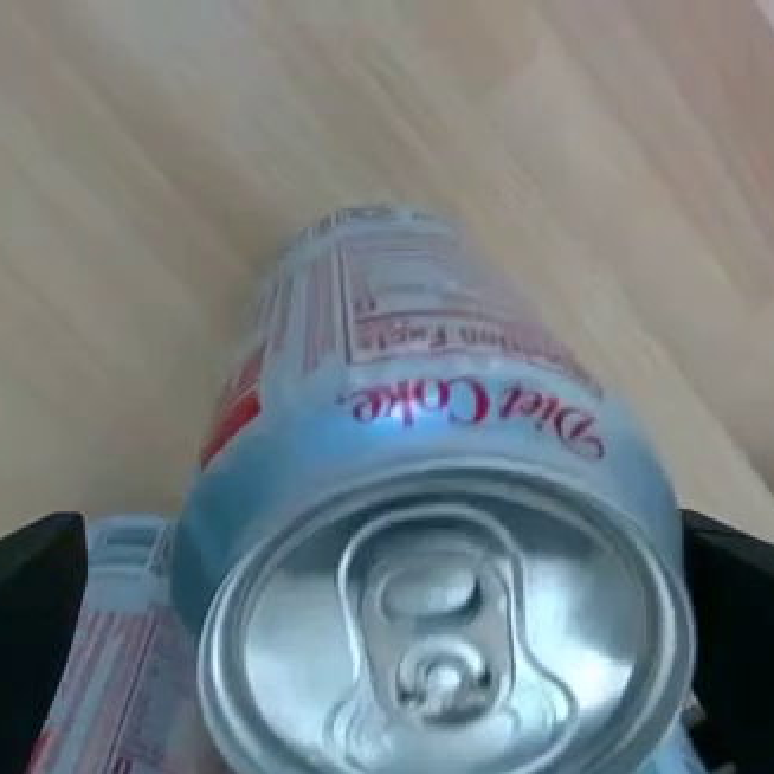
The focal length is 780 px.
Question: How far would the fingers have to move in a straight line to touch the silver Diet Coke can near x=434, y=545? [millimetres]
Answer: 26mm

